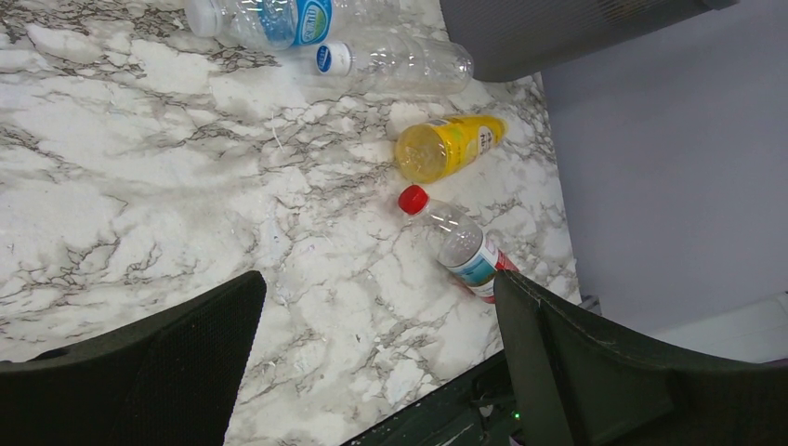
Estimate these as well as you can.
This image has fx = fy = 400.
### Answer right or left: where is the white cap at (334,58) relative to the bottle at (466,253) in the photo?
left

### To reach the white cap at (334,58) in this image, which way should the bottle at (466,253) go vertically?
up

